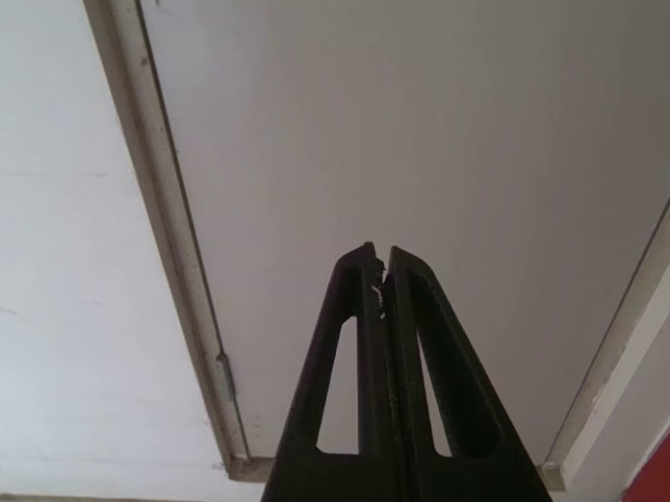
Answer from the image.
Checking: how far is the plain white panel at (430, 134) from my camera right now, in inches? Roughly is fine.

24 inches

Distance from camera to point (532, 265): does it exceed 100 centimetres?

nope

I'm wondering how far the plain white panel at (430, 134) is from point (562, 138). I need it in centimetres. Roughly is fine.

12 centimetres

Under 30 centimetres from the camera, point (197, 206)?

nope

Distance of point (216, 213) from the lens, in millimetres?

684 millimetres

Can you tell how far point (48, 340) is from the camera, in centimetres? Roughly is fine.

80 centimetres

